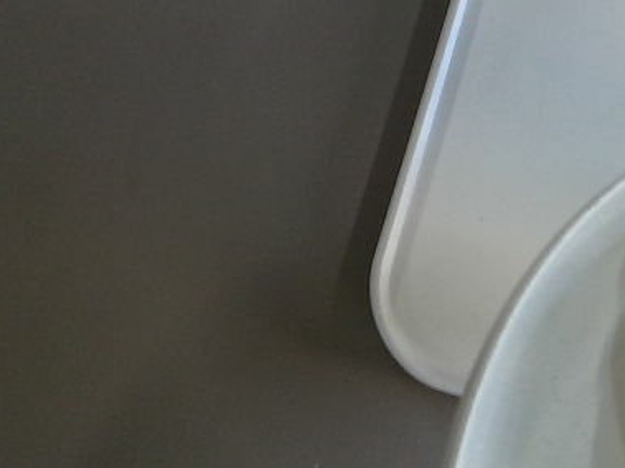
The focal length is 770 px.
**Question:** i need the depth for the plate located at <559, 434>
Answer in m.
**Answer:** 0.176 m

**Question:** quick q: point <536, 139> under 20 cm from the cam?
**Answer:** No

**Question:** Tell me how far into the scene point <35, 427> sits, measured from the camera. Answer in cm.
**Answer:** 25.8 cm

